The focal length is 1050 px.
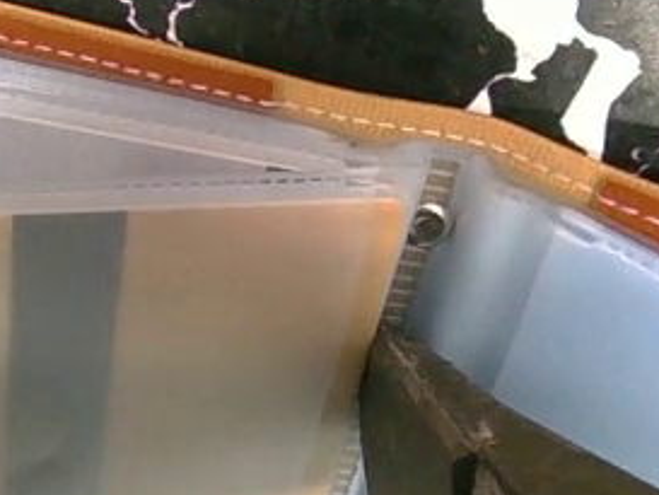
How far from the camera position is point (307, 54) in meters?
0.135

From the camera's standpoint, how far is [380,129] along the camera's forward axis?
0.452 ft

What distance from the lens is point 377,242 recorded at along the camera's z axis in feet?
0.435

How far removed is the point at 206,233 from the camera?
12.6 cm

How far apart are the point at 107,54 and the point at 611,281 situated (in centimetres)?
7.1

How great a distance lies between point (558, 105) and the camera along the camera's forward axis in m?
0.135

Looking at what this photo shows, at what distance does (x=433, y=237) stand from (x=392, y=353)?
0.061ft

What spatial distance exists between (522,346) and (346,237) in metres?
0.030

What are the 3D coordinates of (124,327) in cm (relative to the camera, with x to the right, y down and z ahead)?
(-2.6, 1.0, 12.9)

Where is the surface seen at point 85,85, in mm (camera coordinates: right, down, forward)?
(-33, -22, 136)

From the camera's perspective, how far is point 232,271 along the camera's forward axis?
0.130 m

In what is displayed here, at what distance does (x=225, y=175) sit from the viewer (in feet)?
0.429

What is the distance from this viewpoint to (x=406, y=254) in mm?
142

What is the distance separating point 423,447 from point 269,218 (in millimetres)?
35

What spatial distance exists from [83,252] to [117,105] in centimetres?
2.3

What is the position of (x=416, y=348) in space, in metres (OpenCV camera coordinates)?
(0.010, 0.012, 0.132)

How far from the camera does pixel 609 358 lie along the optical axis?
13.9 cm

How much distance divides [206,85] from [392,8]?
0.026 meters
